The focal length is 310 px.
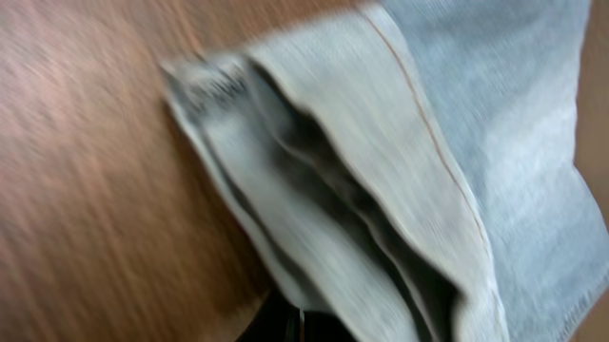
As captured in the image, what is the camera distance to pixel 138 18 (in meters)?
0.087

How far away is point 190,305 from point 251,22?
0.311 feet

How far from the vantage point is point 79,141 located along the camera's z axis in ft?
0.254

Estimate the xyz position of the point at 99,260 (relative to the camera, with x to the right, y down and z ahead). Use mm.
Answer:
(-53, 23, 78)

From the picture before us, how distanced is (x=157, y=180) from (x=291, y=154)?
42 millimetres

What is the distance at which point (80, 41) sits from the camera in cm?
7.9

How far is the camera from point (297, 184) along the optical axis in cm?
10.6

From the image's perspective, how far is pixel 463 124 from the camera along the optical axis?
0.152 meters

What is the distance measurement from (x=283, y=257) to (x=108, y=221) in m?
0.051

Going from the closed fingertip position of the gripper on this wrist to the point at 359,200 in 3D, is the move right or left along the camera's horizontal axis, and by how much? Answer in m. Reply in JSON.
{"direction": "right", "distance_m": 0.020}

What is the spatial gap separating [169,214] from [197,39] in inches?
2.14

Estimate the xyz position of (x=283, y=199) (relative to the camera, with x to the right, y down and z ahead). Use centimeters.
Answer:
(-0.8, 0.9, 10.3)

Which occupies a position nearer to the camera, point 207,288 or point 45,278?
point 45,278

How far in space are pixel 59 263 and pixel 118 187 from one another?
0.86 inches

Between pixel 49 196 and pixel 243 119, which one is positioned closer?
pixel 49 196

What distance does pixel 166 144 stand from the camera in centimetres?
8.9

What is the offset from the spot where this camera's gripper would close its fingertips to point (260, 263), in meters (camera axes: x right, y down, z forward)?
(-0.014, -0.003, 0.009)

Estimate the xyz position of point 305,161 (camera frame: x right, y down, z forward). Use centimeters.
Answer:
(0.0, -0.4, 10.5)

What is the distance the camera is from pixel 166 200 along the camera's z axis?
88 mm

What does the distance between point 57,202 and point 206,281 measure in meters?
0.044

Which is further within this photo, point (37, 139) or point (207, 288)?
point (207, 288)

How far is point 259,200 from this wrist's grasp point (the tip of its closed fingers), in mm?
28

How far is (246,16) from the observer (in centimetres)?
10.7

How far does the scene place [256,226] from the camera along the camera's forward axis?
99 millimetres
